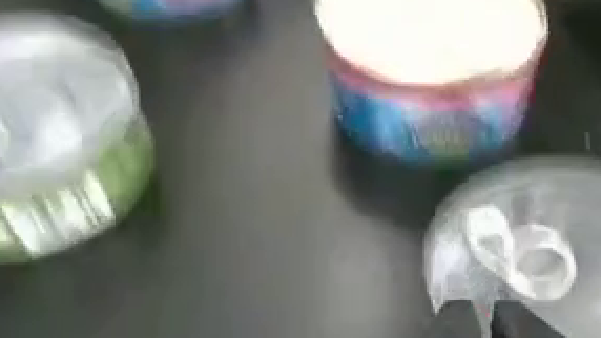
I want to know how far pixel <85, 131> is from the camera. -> about 9.6 inches
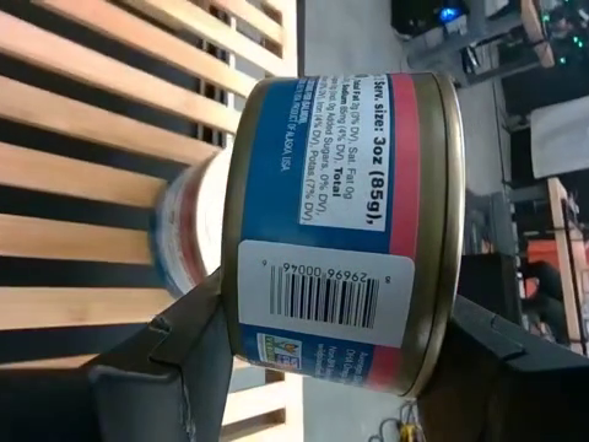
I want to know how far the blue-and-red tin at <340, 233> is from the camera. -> about 3.0 inches
